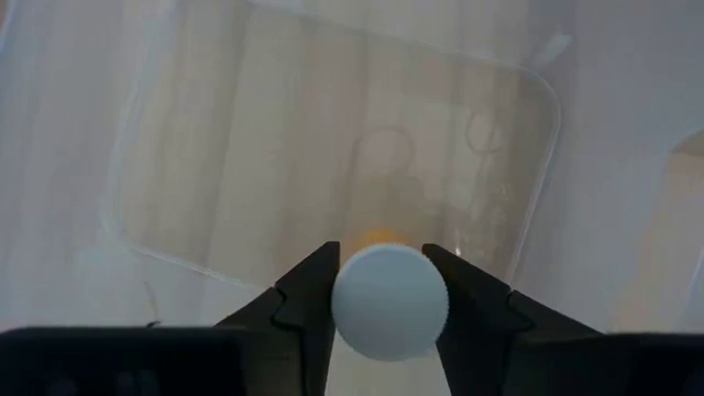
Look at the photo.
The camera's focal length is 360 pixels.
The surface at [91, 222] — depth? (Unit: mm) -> Somewhere near 139 millimetres.
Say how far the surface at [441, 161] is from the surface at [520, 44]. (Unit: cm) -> Around 5 centimetres.
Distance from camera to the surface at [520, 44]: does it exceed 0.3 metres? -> No.
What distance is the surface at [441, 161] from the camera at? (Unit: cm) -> Looks like 13 centimetres.
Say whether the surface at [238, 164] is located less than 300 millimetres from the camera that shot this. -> Yes.
